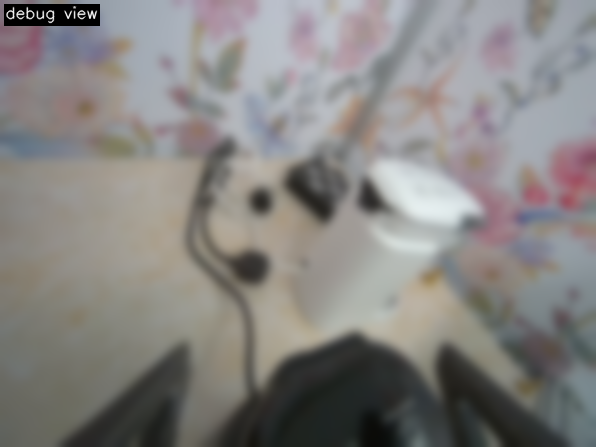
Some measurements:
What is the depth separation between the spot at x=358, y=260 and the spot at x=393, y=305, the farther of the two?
The gap is 14.3 cm.
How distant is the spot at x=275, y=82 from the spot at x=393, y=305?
~49.0 cm
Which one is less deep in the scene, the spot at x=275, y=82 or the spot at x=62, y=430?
Pretty sure it's the spot at x=62, y=430.
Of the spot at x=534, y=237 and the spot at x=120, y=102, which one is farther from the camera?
The spot at x=534, y=237 is the more distant one.
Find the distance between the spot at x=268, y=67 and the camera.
51.2 cm from the camera.
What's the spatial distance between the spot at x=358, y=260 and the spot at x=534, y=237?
roughly 48.5 cm
